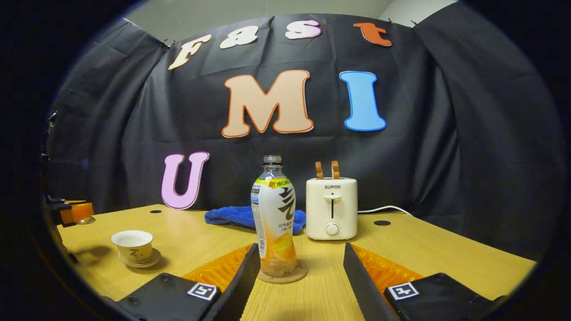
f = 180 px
camera-to-point <232, 47> distance	74.4 centimetres
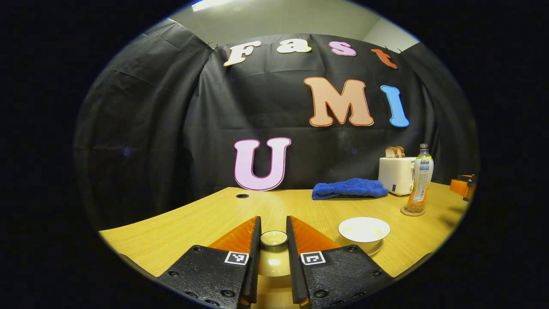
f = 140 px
camera-to-point <291, 90> distance	65.2 centimetres
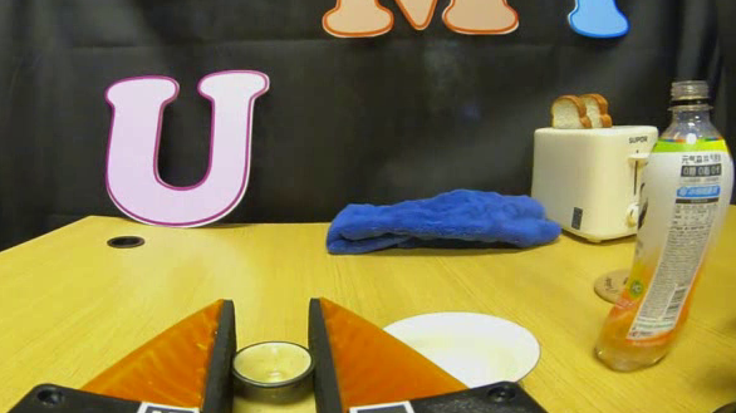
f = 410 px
camera-to-point <369, 295> distance	38.2 centimetres
